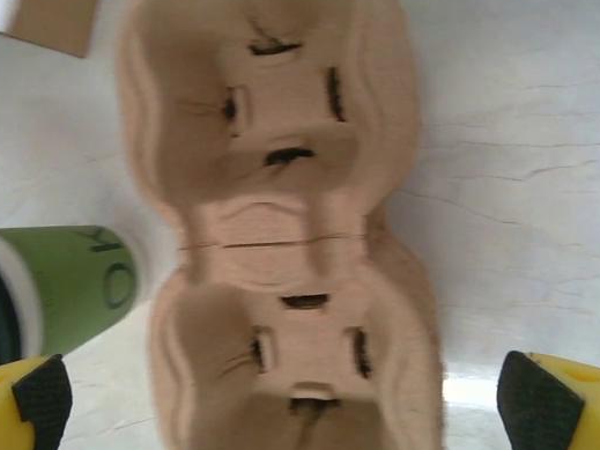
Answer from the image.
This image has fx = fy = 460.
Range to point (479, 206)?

22.4 centimeters.

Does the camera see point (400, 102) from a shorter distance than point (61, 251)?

Yes.

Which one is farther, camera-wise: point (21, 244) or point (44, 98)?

Point (44, 98).

